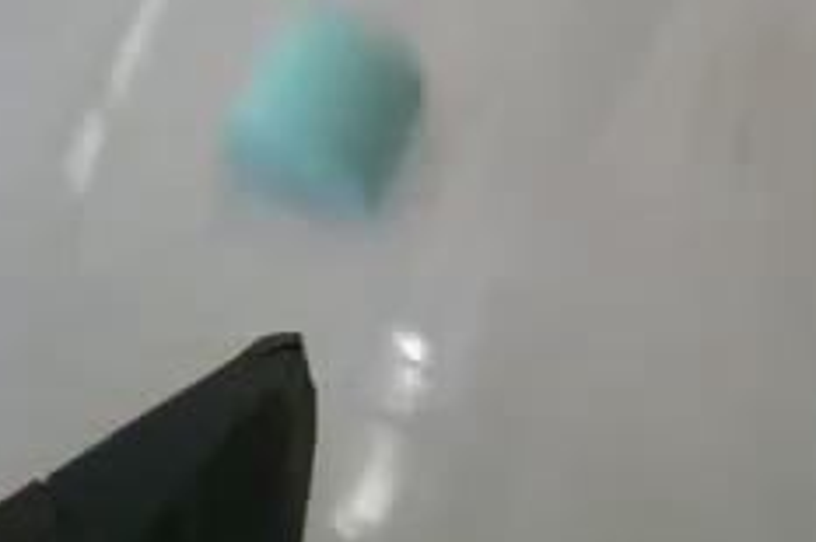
Prompt: Find the true width of the mint green block. (in millimeters) Digits only.
Response: 37

